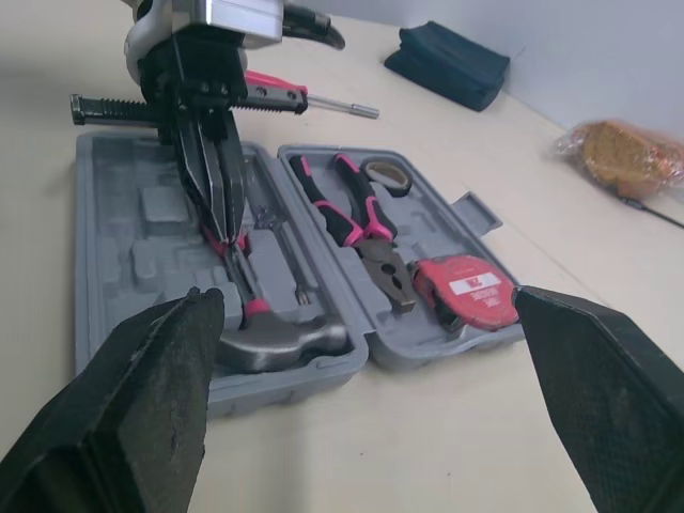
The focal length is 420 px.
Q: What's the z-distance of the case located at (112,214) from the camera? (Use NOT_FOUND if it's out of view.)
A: 22.3 cm.
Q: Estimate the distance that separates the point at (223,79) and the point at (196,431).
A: 18.8 cm.
